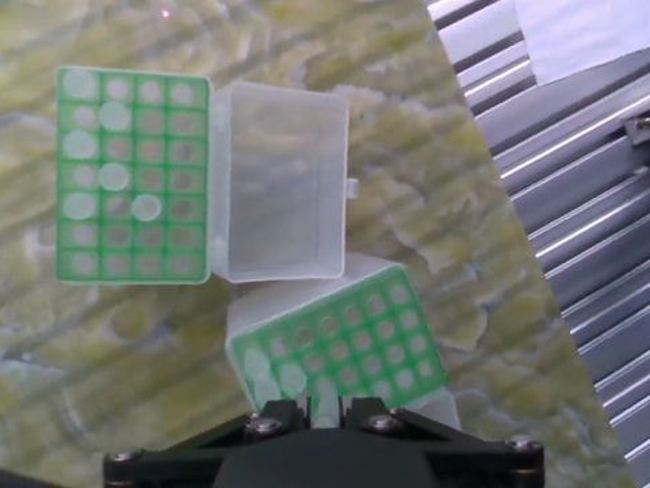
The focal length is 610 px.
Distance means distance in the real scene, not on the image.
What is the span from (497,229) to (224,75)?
0.271 m

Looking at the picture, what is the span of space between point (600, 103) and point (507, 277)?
0.182m

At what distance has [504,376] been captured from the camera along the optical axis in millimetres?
557

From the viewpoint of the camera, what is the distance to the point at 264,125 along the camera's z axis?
1.641 feet

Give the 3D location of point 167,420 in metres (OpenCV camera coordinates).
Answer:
(-0.129, 0.144, 0.504)

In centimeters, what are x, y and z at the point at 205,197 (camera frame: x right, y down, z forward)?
(-7.1, -2.8, 36.5)

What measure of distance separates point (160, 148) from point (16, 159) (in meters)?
0.177

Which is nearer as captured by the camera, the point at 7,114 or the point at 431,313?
the point at 7,114

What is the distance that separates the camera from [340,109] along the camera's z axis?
500 millimetres

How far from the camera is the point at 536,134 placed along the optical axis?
55.0 cm

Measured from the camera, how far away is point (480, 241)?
0.544 metres

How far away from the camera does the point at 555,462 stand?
1.879 feet

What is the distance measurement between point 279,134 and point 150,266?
0.612ft

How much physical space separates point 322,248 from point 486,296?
18.4 centimetres

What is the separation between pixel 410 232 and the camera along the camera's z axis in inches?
20.92

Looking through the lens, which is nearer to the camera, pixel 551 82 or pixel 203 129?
pixel 203 129

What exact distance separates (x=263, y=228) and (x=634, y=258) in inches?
13.90

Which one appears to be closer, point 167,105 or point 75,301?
point 167,105

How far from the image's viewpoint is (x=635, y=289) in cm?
58.0

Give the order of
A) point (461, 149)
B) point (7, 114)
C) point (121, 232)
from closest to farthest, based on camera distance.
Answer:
1. point (121, 232)
2. point (7, 114)
3. point (461, 149)

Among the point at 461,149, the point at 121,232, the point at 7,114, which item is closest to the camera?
the point at 121,232

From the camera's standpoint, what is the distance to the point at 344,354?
38.9 cm

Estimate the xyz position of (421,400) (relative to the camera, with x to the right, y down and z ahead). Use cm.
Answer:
(6.5, 10.4, 40.8)
